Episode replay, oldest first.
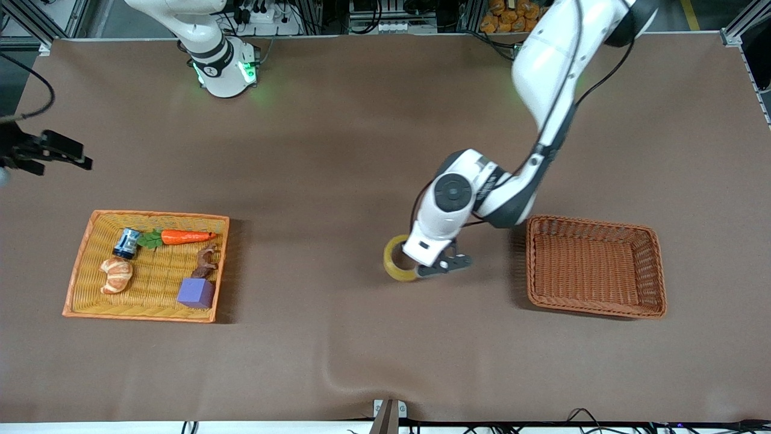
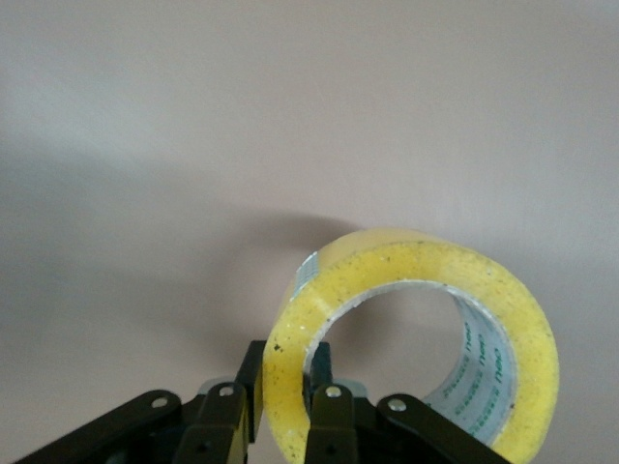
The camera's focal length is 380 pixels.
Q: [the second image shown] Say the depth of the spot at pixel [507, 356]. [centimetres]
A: 13.8 centimeters.
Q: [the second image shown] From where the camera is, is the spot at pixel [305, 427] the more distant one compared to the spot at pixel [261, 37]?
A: No.
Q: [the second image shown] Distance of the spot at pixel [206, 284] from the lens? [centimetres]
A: 23.3 centimeters.
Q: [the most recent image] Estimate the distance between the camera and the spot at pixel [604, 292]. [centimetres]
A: 25.5 centimeters.
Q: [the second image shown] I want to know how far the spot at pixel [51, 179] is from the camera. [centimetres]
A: 22.0 centimeters.
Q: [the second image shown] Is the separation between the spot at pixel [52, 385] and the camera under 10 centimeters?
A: No.
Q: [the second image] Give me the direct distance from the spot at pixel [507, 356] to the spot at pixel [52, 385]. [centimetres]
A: 25.7 centimeters.
